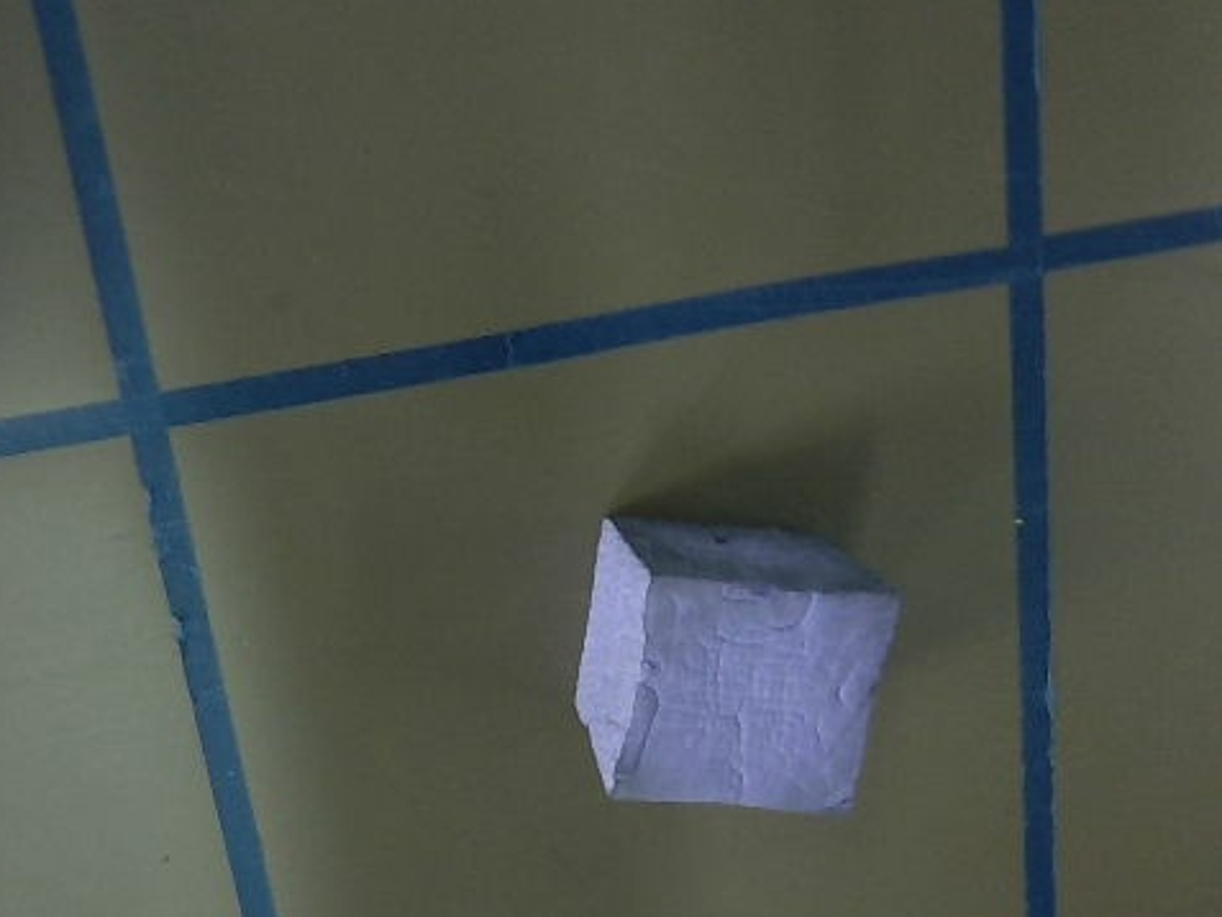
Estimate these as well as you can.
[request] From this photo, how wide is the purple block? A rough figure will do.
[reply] about 81 millimeters
